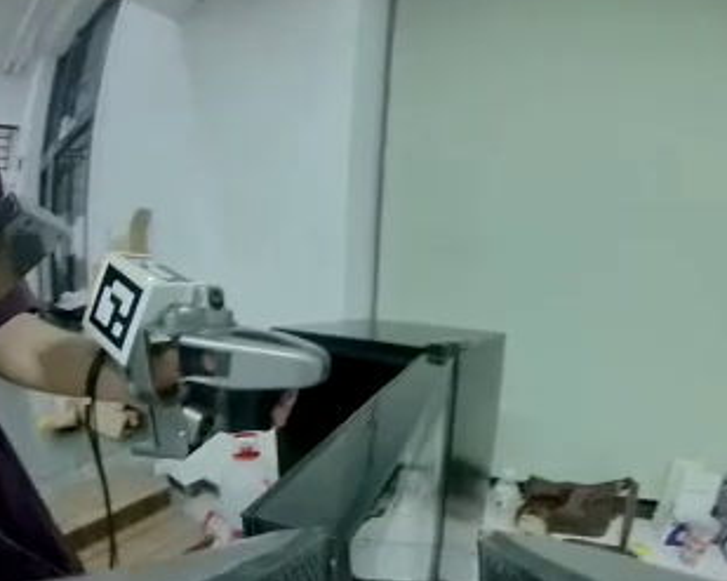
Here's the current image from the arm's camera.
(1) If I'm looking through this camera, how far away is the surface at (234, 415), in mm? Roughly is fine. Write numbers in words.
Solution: Two hundred seventy-seven millimetres
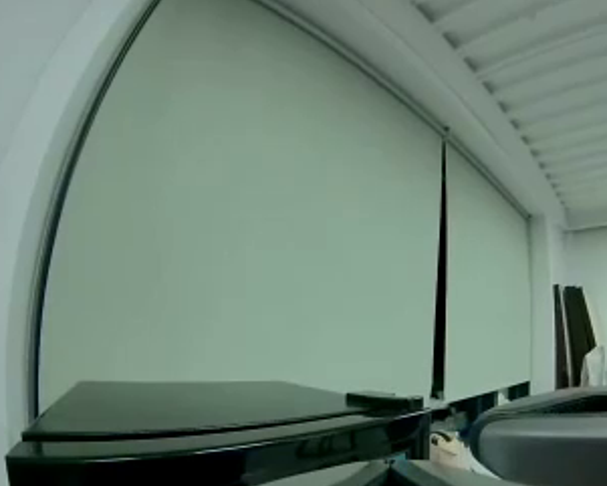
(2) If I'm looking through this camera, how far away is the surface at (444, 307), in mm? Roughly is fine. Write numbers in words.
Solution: One thousand six hundred five millimetres
